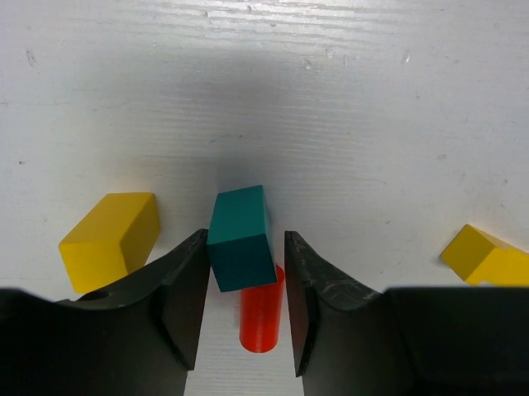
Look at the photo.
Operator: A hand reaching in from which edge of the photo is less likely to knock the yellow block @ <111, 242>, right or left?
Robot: right
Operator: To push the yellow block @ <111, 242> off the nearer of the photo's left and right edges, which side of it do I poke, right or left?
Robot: right
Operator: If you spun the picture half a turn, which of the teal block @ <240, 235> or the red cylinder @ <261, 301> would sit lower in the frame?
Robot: the teal block
